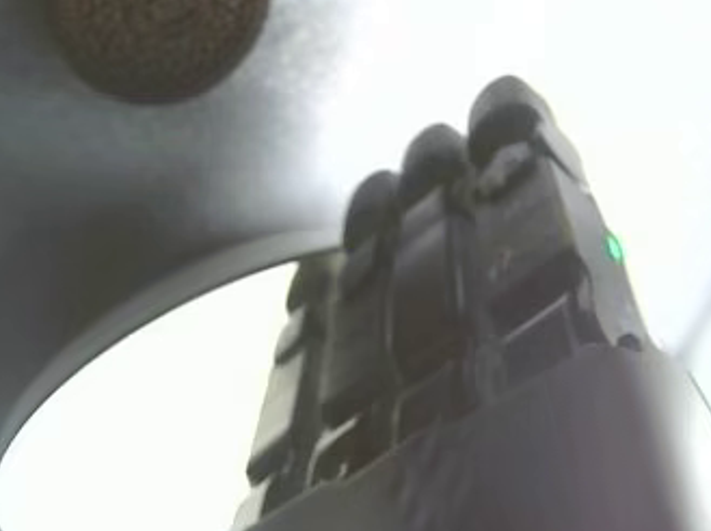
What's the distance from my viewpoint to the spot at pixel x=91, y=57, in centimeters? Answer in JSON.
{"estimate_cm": 14.8}
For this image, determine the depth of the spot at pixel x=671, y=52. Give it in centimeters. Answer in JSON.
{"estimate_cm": 28.3}
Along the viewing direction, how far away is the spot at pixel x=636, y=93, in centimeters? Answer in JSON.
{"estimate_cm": 29.0}
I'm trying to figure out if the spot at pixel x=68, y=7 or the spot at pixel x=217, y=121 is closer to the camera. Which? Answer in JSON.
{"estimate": "spot at pixel x=68, y=7"}
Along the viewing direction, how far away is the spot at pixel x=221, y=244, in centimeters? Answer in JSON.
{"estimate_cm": 22.1}
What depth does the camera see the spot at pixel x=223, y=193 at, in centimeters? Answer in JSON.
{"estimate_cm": 20.7}
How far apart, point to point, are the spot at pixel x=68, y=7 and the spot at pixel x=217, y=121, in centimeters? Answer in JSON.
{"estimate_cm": 5.4}
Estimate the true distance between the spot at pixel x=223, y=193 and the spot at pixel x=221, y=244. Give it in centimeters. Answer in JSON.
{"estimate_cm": 2.1}
